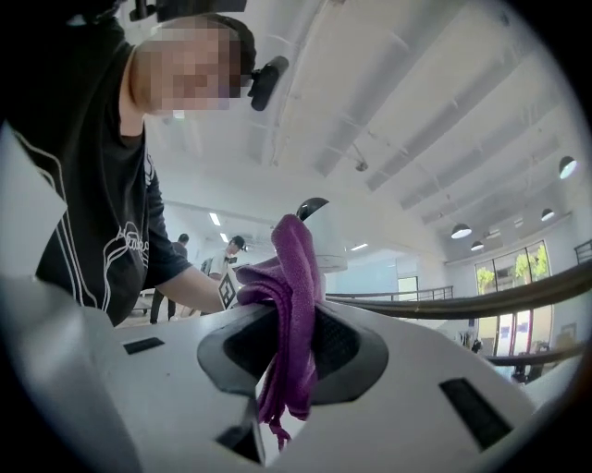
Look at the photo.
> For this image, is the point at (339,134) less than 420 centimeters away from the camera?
yep
